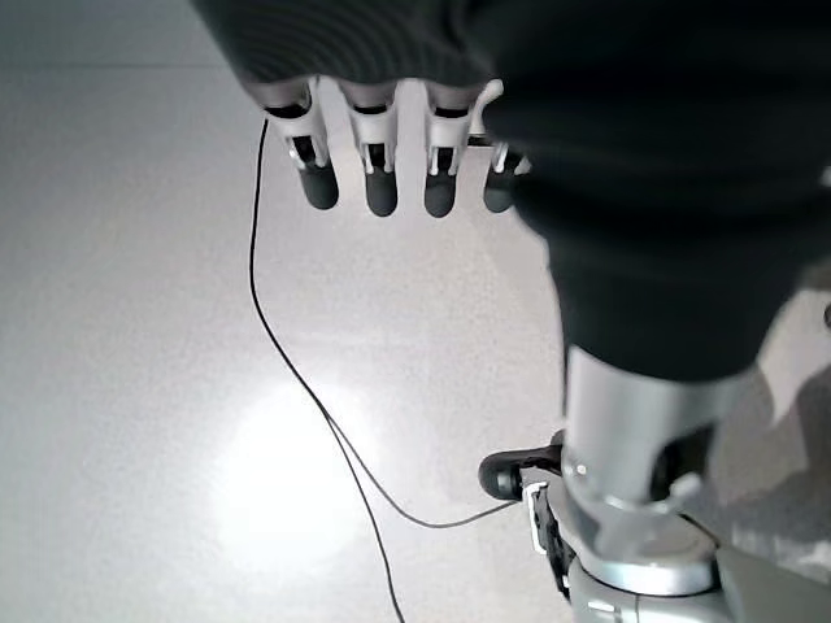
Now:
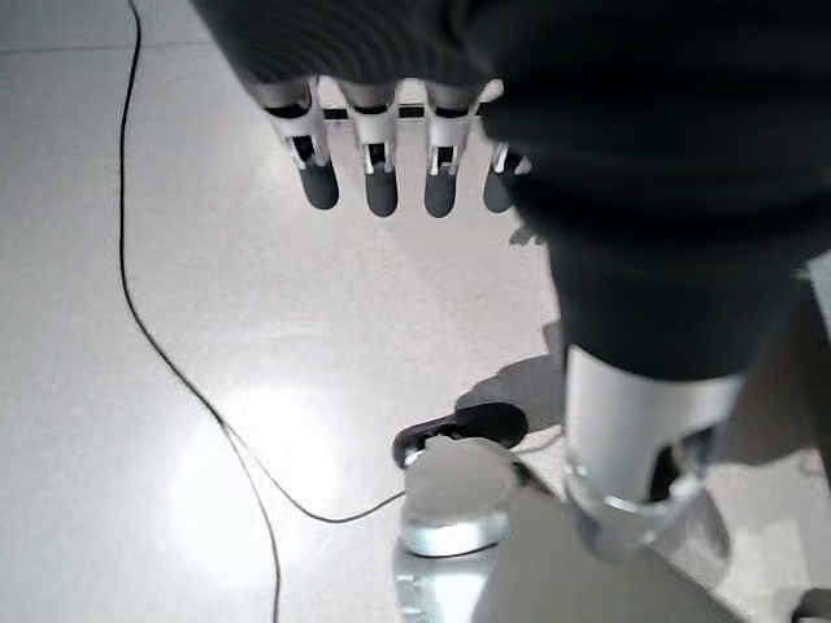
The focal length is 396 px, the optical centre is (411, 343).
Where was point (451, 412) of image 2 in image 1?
[541, 440]
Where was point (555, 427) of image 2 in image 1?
hidden
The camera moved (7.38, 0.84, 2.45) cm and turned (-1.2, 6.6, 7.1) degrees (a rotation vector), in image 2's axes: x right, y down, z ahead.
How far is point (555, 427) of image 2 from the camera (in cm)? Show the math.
Match in image 1: hidden, so can't triangulate
Estimated depth ≈ 53.6 cm
